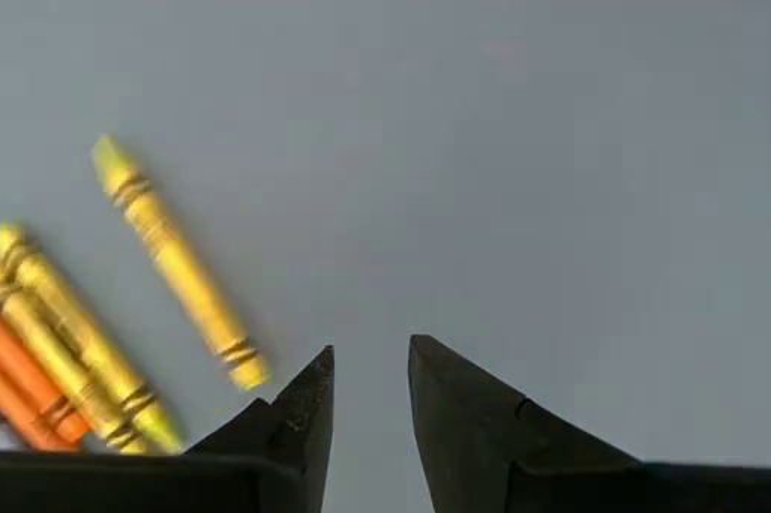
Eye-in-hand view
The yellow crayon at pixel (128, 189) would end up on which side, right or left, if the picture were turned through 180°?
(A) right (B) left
(A) right
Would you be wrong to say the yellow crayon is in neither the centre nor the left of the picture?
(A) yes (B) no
(A) yes
